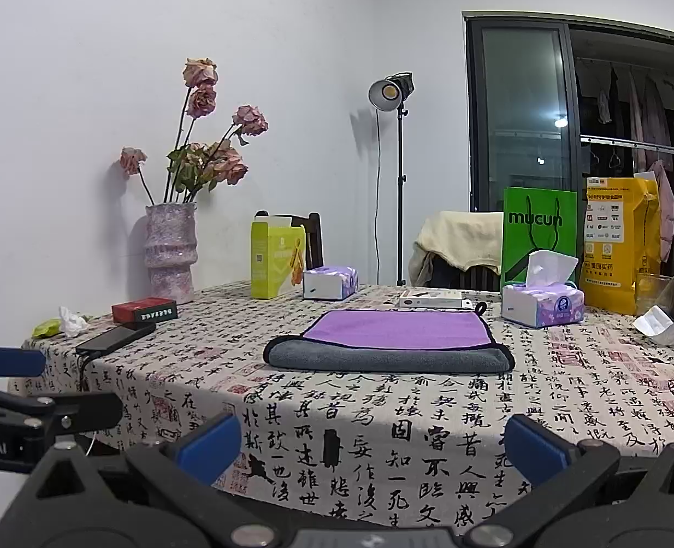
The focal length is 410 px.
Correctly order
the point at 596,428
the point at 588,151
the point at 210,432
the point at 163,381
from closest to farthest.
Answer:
1. the point at 210,432
2. the point at 596,428
3. the point at 163,381
4. the point at 588,151

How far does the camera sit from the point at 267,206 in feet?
4.767

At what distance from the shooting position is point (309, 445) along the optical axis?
362mm

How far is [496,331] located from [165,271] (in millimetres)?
718

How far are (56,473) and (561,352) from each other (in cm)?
57.6

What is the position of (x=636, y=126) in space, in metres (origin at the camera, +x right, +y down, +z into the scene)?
(2.450, -1.341, 2.565)

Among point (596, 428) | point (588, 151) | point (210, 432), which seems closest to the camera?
point (210, 432)

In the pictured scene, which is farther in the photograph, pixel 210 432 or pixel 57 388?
pixel 57 388

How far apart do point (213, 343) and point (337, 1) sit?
2023 millimetres

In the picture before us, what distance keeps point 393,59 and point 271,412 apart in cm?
245.7

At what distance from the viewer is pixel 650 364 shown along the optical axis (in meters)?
0.411

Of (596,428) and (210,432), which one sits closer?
(210,432)

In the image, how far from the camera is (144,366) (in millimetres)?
481

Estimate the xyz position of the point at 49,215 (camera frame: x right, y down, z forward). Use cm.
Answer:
(-59.7, -13.8, 68.3)

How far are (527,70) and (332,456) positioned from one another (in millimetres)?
2555

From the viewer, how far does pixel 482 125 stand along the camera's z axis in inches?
88.13

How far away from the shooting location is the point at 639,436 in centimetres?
25.2

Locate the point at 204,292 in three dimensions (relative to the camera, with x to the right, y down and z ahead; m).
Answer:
(-0.373, 0.044, 1.101)

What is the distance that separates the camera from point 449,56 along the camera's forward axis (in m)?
2.178

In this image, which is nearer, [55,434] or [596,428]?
[55,434]

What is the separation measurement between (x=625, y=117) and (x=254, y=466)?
3811 mm

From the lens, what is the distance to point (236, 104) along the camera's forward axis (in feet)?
4.071

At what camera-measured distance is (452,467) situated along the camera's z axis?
30.9cm
